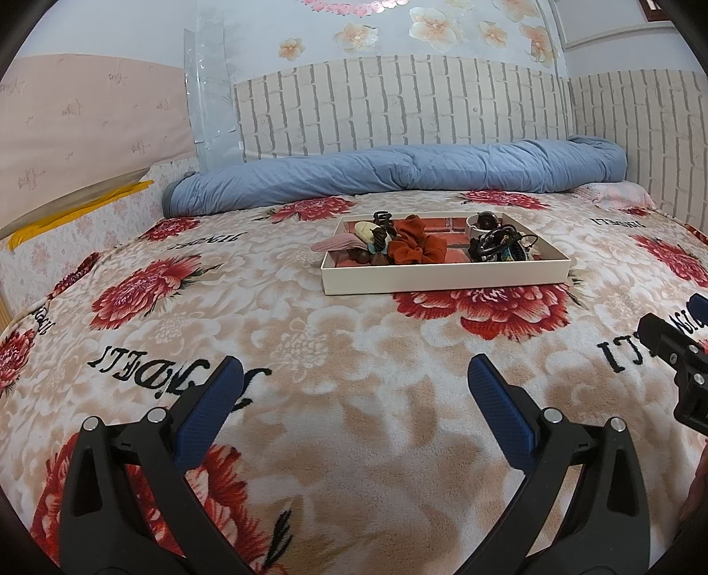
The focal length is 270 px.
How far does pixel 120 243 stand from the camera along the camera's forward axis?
688 millimetres

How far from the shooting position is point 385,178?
844mm

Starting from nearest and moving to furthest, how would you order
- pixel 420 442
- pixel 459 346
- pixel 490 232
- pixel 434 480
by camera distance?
pixel 434 480 < pixel 420 442 < pixel 459 346 < pixel 490 232

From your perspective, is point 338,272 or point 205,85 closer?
point 338,272

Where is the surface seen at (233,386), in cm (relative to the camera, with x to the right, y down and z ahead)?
(-4.8, 4.2, 9.5)

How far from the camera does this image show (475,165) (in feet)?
2.633

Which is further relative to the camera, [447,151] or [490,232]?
[447,151]

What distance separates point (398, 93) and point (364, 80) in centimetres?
17.0

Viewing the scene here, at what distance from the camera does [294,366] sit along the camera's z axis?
22.5 cm

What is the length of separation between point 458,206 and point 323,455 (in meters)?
0.633

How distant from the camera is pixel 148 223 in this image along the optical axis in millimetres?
837

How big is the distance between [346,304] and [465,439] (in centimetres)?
19.6

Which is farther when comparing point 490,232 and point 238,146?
point 238,146

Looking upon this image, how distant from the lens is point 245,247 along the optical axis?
51.7 cm

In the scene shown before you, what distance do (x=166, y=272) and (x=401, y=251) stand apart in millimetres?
437

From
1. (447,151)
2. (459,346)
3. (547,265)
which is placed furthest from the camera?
(447,151)

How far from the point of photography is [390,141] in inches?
45.93

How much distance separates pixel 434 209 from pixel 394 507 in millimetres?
617

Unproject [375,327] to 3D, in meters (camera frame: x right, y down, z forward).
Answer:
(0.021, 0.044, 0.266)

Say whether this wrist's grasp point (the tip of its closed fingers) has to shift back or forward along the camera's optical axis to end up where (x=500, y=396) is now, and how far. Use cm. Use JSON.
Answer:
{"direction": "back", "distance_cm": 5.9}

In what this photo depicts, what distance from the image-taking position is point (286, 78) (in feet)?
3.370

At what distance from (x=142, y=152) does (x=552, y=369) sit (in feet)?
4.265

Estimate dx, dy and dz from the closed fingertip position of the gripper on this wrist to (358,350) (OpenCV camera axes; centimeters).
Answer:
(0.4, 2.6, 10.9)

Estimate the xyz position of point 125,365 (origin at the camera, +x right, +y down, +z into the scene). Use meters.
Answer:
(-0.263, 0.096, 0.221)

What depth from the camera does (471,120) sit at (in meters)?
1.072

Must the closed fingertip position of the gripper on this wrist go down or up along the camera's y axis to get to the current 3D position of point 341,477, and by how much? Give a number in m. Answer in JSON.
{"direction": "down", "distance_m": 0.082}

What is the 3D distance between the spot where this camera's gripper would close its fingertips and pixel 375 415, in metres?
0.076
